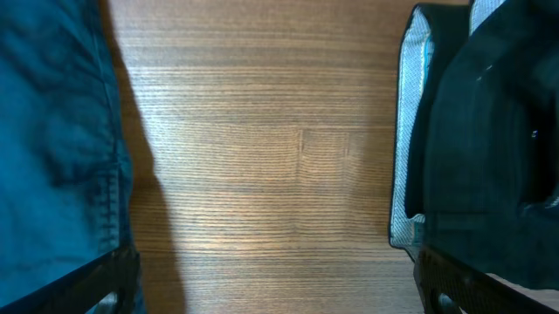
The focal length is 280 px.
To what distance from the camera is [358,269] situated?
226 millimetres

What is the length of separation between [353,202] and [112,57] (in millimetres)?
208

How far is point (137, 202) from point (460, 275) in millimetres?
202

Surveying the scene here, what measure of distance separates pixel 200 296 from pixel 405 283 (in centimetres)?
16.5

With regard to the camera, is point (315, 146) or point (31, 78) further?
point (315, 146)

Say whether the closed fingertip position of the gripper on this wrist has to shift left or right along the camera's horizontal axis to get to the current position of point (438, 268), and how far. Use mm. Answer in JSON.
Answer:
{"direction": "right", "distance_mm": 47}

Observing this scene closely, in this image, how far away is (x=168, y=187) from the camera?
20.9cm

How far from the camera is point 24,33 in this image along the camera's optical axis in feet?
0.515

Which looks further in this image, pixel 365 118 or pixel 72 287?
pixel 365 118

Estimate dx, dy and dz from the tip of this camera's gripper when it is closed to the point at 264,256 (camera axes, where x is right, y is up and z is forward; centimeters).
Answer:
(-1.1, -4.3, 12.3)

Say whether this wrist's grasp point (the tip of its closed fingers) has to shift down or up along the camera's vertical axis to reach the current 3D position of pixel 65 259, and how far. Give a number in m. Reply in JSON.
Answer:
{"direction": "down", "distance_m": 0.022}

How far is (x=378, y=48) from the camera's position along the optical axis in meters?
0.218

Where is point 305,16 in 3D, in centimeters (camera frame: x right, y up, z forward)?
(1.9, 10.6, 21.1)

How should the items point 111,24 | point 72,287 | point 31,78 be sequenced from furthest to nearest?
point 111,24
point 31,78
point 72,287

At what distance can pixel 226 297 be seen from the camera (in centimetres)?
21.7

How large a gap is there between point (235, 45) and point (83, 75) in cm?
10.0

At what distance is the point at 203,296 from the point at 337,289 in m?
0.105

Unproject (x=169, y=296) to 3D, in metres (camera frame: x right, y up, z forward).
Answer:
(-0.084, -0.105, 0.213)

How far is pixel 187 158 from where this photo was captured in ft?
0.685

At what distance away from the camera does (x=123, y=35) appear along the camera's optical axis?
200 millimetres

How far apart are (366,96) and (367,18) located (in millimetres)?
59

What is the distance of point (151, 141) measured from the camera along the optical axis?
206 mm

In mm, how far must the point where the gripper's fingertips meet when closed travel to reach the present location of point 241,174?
123

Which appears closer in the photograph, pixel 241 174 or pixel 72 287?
pixel 72 287

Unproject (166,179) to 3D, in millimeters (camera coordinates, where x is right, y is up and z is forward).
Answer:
(-84, -16, 208)

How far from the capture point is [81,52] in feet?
0.574

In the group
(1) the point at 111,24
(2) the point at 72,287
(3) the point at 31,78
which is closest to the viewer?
(2) the point at 72,287
